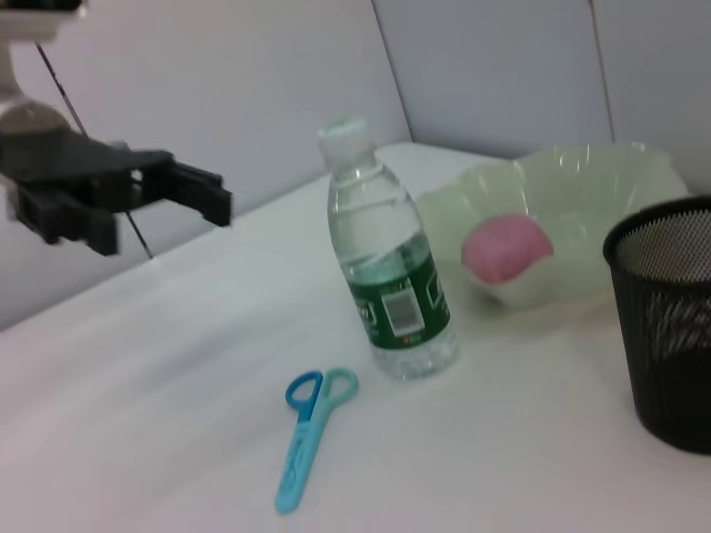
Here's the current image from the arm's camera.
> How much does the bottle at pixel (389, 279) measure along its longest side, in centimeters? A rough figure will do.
~18 cm.
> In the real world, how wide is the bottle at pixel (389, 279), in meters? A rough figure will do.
~0.06 m.
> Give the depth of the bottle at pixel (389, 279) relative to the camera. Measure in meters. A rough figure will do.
~0.42 m.
